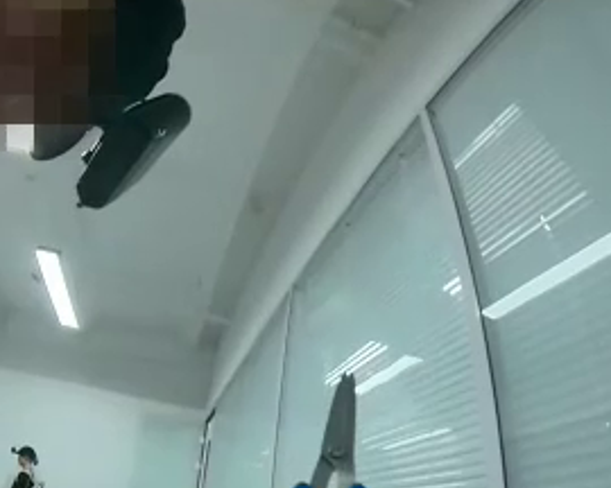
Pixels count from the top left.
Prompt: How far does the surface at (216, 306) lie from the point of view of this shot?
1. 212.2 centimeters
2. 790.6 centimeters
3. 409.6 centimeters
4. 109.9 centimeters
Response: 3. 409.6 centimeters

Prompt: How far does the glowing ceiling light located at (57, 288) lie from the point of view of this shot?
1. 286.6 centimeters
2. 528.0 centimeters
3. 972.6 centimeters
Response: 1. 286.6 centimeters

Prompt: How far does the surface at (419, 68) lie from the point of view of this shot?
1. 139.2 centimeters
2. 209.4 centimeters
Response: 1. 139.2 centimeters

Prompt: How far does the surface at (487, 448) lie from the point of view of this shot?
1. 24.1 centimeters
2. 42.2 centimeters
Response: 2. 42.2 centimeters

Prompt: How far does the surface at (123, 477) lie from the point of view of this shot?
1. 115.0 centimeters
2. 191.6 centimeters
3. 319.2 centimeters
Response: 3. 319.2 centimeters

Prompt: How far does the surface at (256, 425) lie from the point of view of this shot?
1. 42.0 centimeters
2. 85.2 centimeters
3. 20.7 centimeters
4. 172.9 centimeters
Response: 4. 172.9 centimeters

